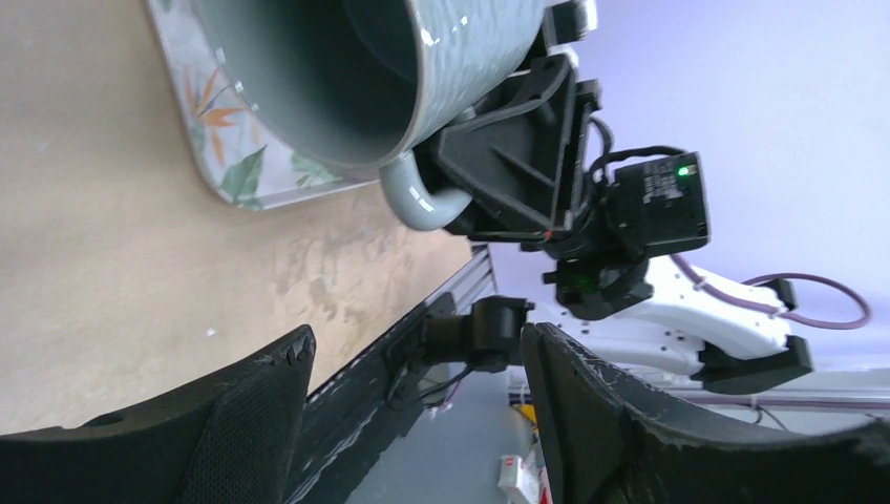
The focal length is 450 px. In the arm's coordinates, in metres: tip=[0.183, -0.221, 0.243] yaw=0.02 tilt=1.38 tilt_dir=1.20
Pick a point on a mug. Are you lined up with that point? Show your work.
Mug: at (357, 72)
Going straight down, the gripper lands at: (53, 356)
Error right in the image ≈ -0.002 m
Error up in the image ≈ 0.114 m
Image right, in the arm's axes = (cos(yaw), sin(yaw)) = (cos(0.02), sin(0.02)) = (1.000, 0.020)
Image up, in the arm's axes = (-sin(yaw), cos(yaw)) = (-0.020, 1.000)
Move = error right × image right + error up × image up = -0.002 × (1.000, 0.020) + 0.114 × (-0.020, 1.000) = (-0.004, 0.114) m
Goal = tip + move = (0.183, -0.221) + (-0.004, 0.114) = (0.179, -0.107) m
Length of the move = √((-0.004)² + 0.114²) = 0.114 m
Lined up (within 0.02 m)? 0.114 ≥ 0.02, so no
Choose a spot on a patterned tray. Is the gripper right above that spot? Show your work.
Patterned tray: at (257, 173)
Going straight down, the gripper lands at: (53, 356)
Error right in the image ≈ 0.107 m
Error up in the image ≈ 0.162 m
Image right, in the arm's axes = (cos(yaw), sin(yaw)) = (cos(0.02), sin(0.02)) = (1.000, 0.020)
Image up, in the arm's axes = (-sin(yaw), cos(yaw)) = (-0.020, 1.000)
Move = error right × image right + error up × image up = 0.107 × (1.000, 0.020) + 0.162 × (-0.020, 1.000) = (0.104, 0.164) m
Goal = tip + move = (0.183, -0.221) + (0.104, 0.164) = (0.287, -0.057) m
Length of the move = √(0.104² + 0.164²) = 0.194 m
Lined up (within 0.02 m)? 0.194 ≥ 0.02, so no
